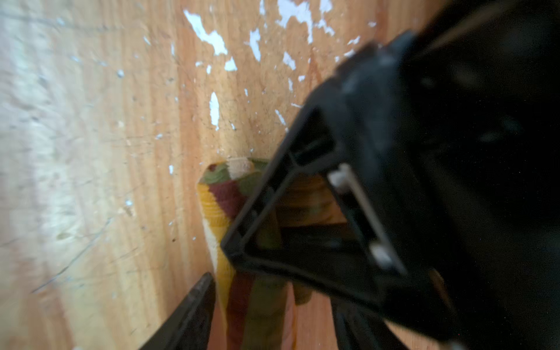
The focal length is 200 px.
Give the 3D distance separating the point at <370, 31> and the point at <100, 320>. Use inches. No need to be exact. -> From the point at <370, 31> to the point at <100, 320> it is 9 in.
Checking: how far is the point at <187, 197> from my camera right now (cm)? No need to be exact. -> In this image, the depth of the point at <187, 197> is roughly 10 cm.
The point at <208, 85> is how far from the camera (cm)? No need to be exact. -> The point at <208, 85> is at a depth of 10 cm.
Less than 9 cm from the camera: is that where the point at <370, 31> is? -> no
